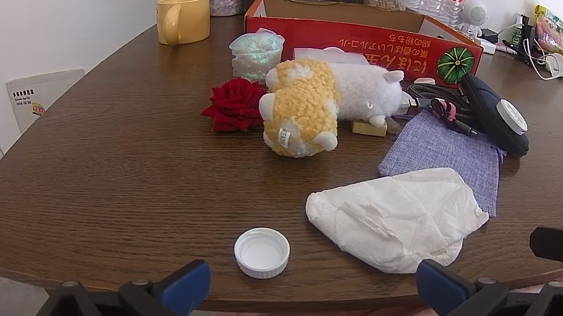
Q1. How far is the box at (393, 40) from where the picture was taken? In cm, please.
A1. 37.7 cm

Q2. Judging by the image, how wide do you think the white bottle cap at (261, 249) is? In cm, please.
A2. 3.0 cm

Q3. Camera-to-white bottle cap at (261, 249) range? In cm, please.
A3. 17.3 cm

